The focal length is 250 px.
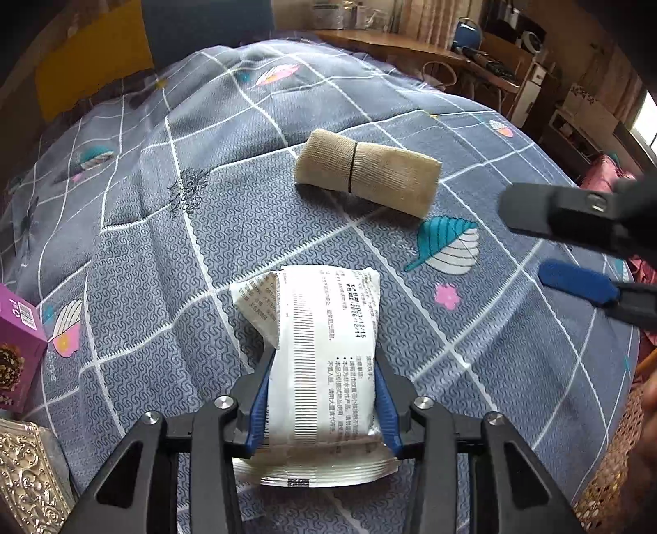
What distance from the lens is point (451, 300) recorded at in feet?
0.496

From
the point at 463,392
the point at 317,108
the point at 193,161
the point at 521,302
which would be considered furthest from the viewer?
the point at 317,108

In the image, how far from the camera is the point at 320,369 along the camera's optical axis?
3.83 inches

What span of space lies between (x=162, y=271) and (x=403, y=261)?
0.553 feet

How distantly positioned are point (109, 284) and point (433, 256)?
23.9 cm

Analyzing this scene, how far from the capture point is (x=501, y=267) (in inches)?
6.45

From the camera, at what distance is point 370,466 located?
0.086m

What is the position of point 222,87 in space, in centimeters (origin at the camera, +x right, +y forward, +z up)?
(-13.6, 24.1, 27.0)

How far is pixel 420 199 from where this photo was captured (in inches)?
6.50

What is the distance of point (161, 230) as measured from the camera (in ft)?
0.549

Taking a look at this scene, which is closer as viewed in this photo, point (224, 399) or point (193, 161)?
point (224, 399)

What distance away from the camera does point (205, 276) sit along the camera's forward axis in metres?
0.152

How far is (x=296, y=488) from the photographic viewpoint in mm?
100

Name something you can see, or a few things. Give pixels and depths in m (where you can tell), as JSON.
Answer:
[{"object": "white soft packet", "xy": [318, 353], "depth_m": 0.101}, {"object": "grey patterned bedspread", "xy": [164, 247], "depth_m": 0.161}, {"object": "wooden desk", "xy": [390, 43]}, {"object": "beige rolled cloth", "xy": [368, 177], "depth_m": 0.166}]

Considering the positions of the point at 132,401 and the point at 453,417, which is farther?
the point at 132,401

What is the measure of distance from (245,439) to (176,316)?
10.6 centimetres

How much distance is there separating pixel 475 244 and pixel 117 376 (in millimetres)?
277

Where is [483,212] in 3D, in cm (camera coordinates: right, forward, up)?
(14.6, 18.9, 6.8)
